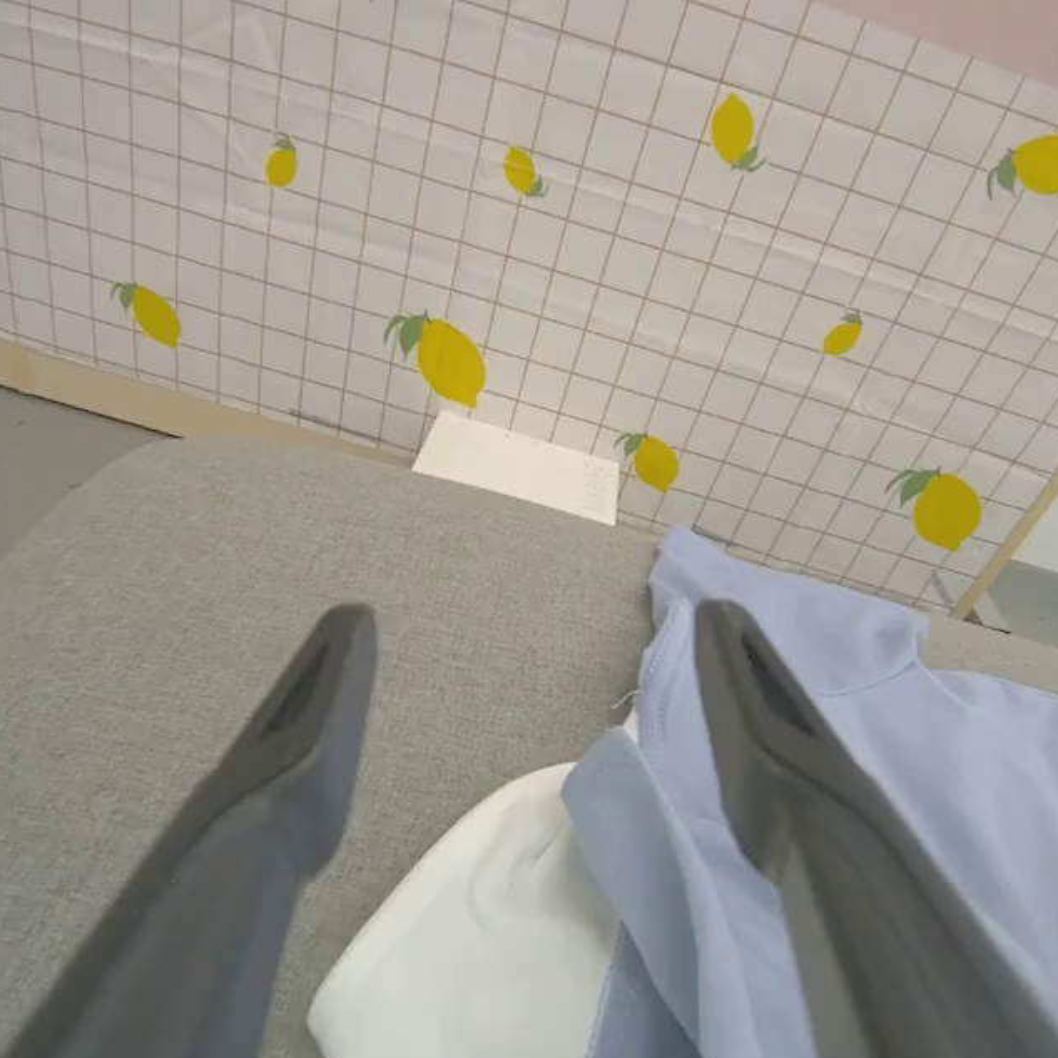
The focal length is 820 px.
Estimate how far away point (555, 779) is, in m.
0.281
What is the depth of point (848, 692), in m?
0.349
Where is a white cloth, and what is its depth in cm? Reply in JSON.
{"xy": [455, 1008], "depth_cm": 21.3}
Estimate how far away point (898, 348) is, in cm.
78.6
